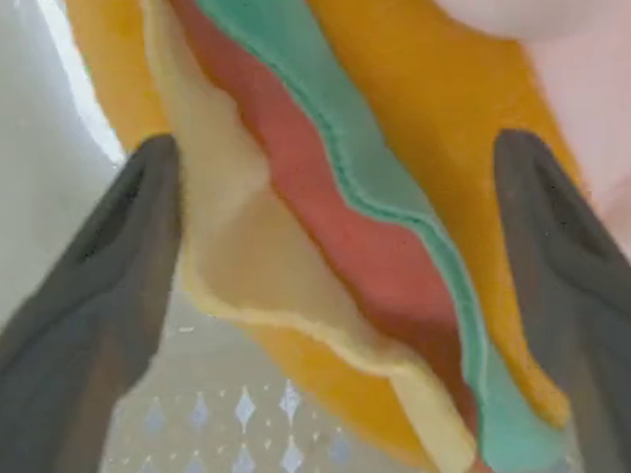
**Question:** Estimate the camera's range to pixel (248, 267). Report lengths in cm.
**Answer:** 11.0 cm

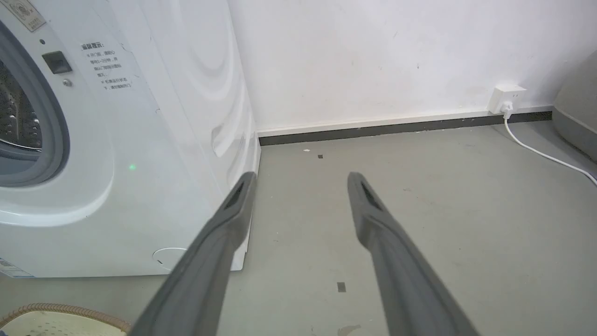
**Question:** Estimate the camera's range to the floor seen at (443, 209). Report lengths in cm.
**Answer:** 61.1 cm

